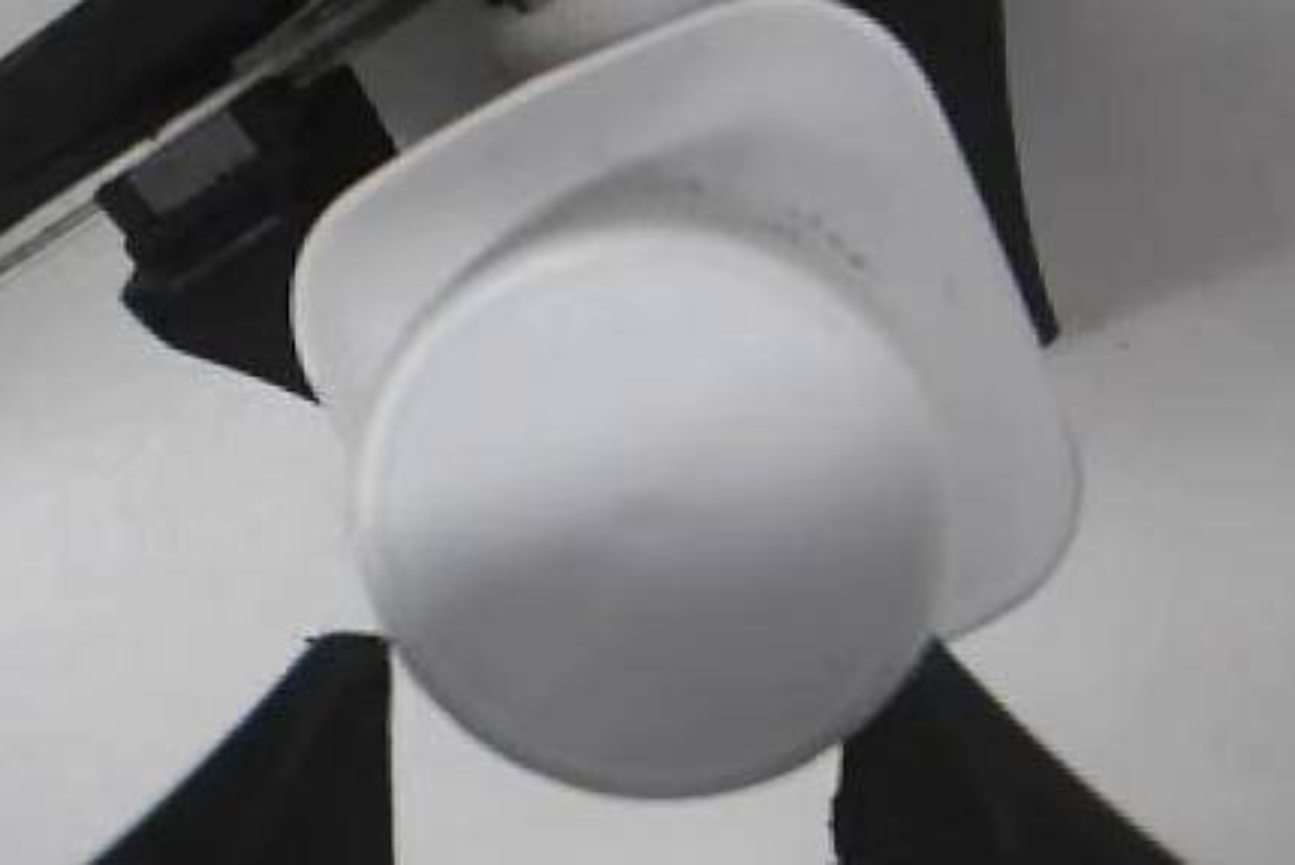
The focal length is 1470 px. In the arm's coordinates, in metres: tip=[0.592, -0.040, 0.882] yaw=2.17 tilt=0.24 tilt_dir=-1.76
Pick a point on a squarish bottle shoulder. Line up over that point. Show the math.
Squarish bottle shoulder: pixel (938, 269)
Going straight down, the gripper lands at: (616, 732)
Offset right in the image ≈ 0.024 m
Offset up in the image ≈ 0.037 m
Image right, in the arm's axes = (cos(yaw), sin(yaw)) = (cos(2.17), sin(2.17)) = (-0.564, 0.826)
Image up, in the arm's axes = (-sin(yaw), cos(yaw)) = (-0.826, -0.564)
Move = offset right × image right + offset up × image up = 0.024 × (-0.564, 0.826) + 0.037 × (-0.826, -0.564) = (-0.044, -0.001) m
New position = tip + move = (0.592, -0.040) + (-0.044, -0.001) = (0.548, -0.041) m
Distance to move = √((-0.044)² + (-0.001)²) = 0.044 m
Lined up already (within 0.02 m)? 0.044 ≥ 0.02, so no
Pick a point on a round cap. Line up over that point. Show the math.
Round cap: pixel (642, 507)
Going straight down, the gripper lands at: (616, 732)
Offset right in the image ≈ 0.005 m
Offset up in the image ≈ 0.025 m
Image right, in the arm's axes = (cos(yaw), sin(yaw)) = (cos(2.17), sin(2.17)) = (-0.564, 0.826)
Image up, in the arm's axes = (-sin(yaw), cos(yaw)) = (-0.826, -0.564)
Move = offset right × image right + offset up × image up = 0.005 × (-0.564, 0.826) + 0.025 × (-0.826, -0.564) = (-0.023, -0.010) m
New position = tip + move = (0.592, -0.040) + (-0.023, -0.010) = (0.569, -0.050) m
Distance to move = √((-0.023)² + (-0.010)²) = 0.025 m
Lined up already (within 0.02 m)? 0.025 ≥ 0.02, so no
